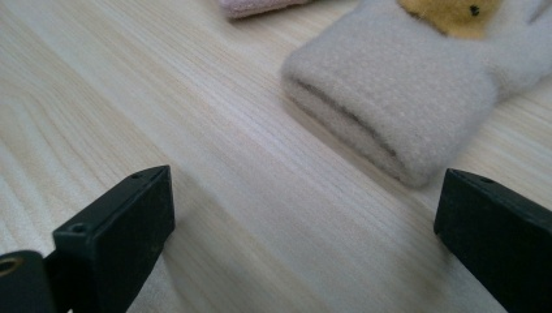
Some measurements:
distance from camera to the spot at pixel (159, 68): 13.2 centimeters
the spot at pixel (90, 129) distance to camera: 11.7 centimeters
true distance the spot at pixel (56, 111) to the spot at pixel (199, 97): 6.2 centimeters
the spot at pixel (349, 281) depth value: 9.0 centimeters
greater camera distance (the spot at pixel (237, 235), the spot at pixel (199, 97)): the spot at pixel (199, 97)
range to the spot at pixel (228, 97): 12.4 centimeters
